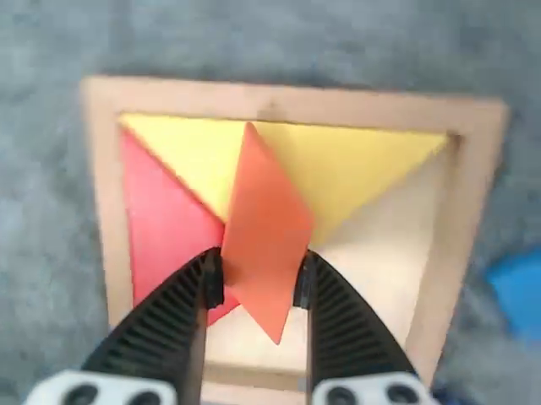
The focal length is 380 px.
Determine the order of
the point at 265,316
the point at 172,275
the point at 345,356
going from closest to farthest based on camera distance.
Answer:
the point at 345,356 < the point at 172,275 < the point at 265,316

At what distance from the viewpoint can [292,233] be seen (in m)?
0.118

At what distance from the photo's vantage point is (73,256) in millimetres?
138

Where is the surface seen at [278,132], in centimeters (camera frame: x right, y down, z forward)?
(0.4, -1.9, 11.1)

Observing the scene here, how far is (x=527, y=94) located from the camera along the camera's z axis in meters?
0.108

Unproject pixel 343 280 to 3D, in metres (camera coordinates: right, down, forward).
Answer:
(0.022, 0.023, 0.109)

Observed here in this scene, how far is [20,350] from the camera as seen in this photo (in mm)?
159

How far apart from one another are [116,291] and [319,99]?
0.313ft

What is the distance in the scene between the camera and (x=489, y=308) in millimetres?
135

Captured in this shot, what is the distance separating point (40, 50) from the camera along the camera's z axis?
11.0 cm

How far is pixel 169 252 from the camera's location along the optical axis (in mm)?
128

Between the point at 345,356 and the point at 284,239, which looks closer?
the point at 345,356

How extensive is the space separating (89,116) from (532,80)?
12.8 cm

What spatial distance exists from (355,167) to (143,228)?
70 mm

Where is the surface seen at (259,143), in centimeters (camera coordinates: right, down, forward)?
(-0.2, -1.6, 10.9)

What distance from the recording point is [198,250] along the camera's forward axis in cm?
12.7

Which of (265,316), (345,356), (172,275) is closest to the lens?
(345,356)

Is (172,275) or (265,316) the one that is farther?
(265,316)

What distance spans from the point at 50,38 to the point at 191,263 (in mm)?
75

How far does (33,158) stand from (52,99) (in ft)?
0.070

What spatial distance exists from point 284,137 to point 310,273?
0.041m

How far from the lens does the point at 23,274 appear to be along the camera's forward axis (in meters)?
0.143

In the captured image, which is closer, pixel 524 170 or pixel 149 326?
pixel 149 326
